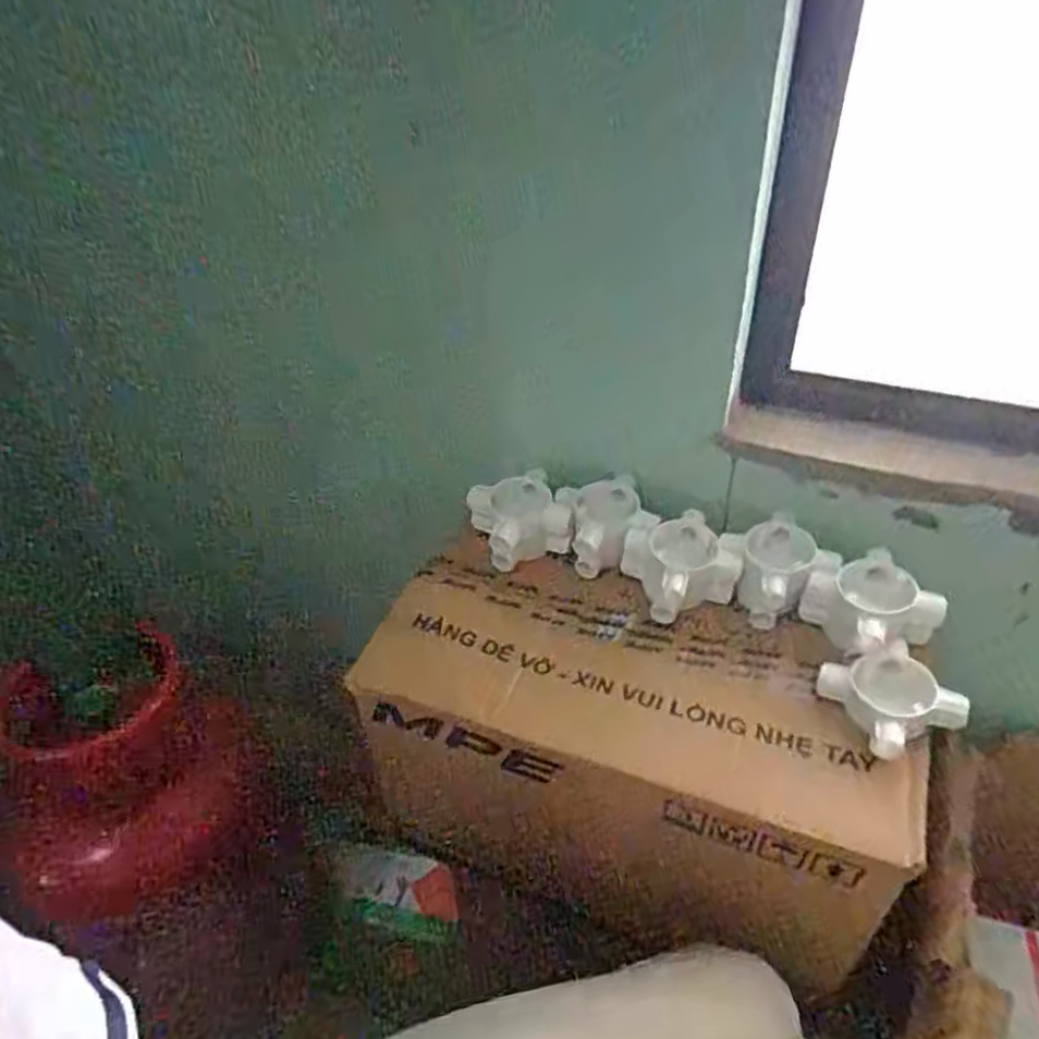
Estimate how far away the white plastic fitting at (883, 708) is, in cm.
61.1
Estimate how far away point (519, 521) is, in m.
0.740
